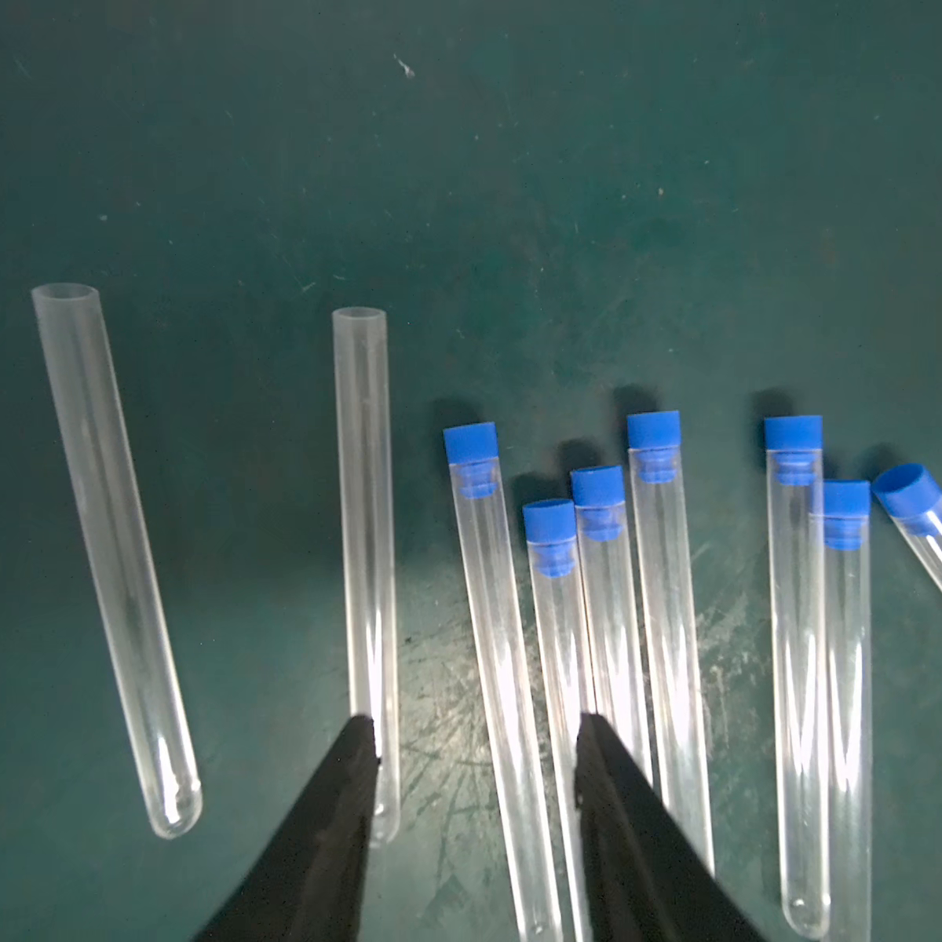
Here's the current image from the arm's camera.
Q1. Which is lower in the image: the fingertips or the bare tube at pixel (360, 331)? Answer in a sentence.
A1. In the image, the fingertips appear lower than the bare tube at pixel (360, 331).

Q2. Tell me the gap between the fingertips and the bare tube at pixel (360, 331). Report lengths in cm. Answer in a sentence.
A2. The straight-line distance between the gripper tips and the bare tube at pixel (360, 331) is 11.0 centimeters.

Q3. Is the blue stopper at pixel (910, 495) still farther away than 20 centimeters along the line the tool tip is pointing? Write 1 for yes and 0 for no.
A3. 0

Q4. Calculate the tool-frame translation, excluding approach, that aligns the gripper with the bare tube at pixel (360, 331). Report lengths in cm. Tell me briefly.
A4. The gripper should go 3.4 centimeters left and 4.9 centimeters up.

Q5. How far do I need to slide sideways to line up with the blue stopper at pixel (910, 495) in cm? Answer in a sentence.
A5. The left-right offset of the blue stopper at pixel (910, 495) with respect to the end effector is 13.6 centimeters right.

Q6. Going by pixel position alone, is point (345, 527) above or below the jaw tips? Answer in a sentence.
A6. Point (345, 527) appears above the jaw tips in the photo.

